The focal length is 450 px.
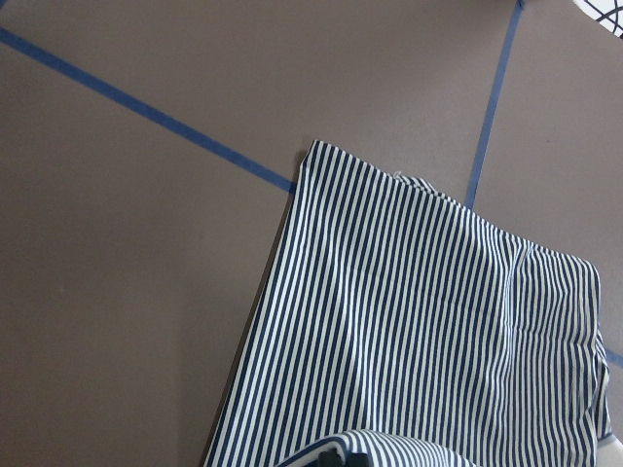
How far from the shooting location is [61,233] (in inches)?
11.52

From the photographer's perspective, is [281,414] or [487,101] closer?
[281,414]

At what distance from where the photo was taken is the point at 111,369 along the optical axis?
0.923 ft

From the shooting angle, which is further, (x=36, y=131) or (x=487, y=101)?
(x=487, y=101)

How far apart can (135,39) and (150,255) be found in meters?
0.171

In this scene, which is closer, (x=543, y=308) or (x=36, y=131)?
(x=36, y=131)

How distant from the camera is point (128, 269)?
30.0cm

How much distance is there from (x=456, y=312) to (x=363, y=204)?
0.117 m

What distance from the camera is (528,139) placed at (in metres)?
0.459

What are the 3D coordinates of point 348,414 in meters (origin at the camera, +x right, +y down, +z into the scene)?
(0.026, 0.127, 0.323)

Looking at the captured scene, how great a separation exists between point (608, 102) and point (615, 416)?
34.7 centimetres

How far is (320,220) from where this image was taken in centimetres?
35.4

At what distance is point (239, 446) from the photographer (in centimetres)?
29.4

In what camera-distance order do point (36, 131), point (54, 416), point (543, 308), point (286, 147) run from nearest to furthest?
point (54, 416) → point (36, 131) → point (286, 147) → point (543, 308)

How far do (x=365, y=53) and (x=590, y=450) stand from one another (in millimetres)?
396

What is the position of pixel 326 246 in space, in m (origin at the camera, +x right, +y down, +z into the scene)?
(0.011, 0.008, 0.352)

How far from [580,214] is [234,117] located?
351mm

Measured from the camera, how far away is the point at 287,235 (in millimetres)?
343

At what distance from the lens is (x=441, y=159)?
0.412 metres

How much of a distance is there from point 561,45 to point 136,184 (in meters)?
0.495

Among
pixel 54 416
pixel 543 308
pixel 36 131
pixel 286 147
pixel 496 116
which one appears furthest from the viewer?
pixel 496 116

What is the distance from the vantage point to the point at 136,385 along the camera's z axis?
11.16 inches

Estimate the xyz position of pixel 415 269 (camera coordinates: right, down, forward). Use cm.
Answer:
(8.4, 2.7, 36.7)
